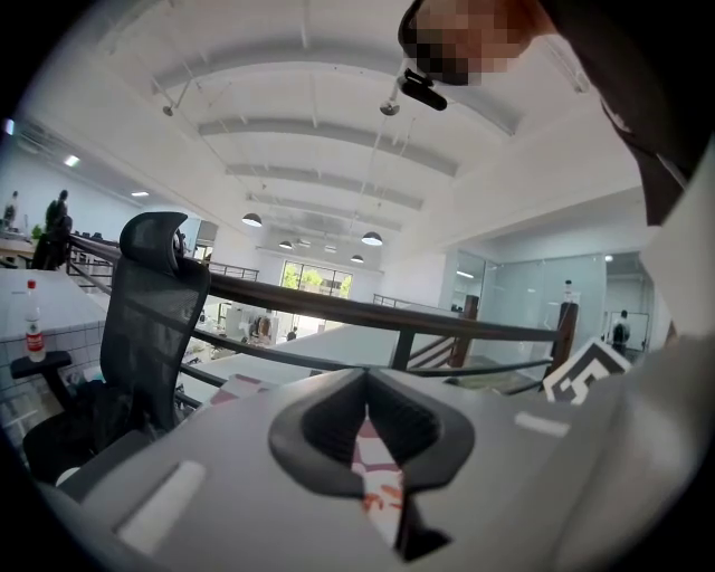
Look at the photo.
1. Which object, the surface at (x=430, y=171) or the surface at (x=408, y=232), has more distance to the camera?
the surface at (x=408, y=232)
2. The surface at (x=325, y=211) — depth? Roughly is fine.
~5.0 metres
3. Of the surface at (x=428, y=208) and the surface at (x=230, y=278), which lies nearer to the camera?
the surface at (x=230, y=278)
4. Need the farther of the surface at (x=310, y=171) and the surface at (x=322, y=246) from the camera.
the surface at (x=322, y=246)
